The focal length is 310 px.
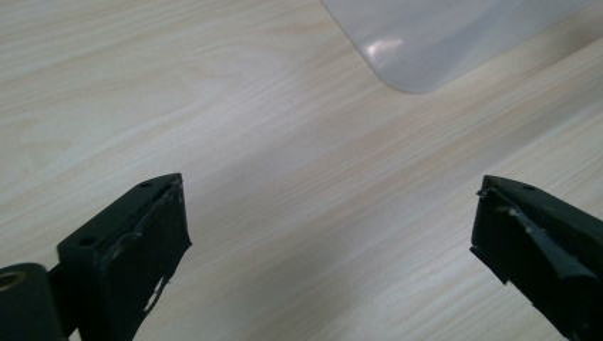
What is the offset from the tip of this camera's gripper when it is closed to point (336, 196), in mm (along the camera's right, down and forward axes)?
(10, 7, 61)

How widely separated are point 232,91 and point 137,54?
65 millimetres

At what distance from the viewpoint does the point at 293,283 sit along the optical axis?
0.522 feet

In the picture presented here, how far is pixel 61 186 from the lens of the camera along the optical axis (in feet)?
0.54

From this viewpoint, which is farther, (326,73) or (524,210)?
(326,73)

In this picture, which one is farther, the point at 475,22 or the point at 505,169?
the point at 475,22

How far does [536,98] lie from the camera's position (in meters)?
0.21

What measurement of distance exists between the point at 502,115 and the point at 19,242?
28.7 centimetres

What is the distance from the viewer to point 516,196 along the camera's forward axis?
77 millimetres

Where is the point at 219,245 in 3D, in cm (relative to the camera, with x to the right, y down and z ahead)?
(-4.3, 3.9, 16.2)

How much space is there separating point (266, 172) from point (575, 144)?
0.20 metres

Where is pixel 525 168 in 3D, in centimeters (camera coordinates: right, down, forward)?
(14.0, -0.1, 19.1)

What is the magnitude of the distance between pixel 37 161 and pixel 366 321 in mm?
194

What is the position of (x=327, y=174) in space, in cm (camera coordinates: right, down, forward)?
(1.5, 0.2, 17.9)

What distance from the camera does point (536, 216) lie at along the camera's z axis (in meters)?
0.07

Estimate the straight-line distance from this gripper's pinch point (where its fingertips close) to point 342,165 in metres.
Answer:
0.07

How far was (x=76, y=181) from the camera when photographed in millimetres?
165

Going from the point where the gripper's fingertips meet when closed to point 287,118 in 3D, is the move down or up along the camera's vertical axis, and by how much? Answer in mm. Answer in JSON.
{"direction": "up", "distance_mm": 39}

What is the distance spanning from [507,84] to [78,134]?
0.27 meters

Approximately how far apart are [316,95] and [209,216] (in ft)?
0.32

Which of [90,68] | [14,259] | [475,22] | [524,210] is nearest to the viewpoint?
[524,210]

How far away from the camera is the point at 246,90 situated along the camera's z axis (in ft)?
0.62

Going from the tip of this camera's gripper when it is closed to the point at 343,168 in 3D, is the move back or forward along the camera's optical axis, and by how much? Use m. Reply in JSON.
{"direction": "forward", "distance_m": 0.067}

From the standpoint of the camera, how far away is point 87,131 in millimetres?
173

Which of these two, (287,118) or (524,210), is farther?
(287,118)

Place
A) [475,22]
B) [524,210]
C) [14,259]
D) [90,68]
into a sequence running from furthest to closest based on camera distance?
[475,22] → [90,68] → [14,259] → [524,210]

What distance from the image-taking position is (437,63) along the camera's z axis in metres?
0.21
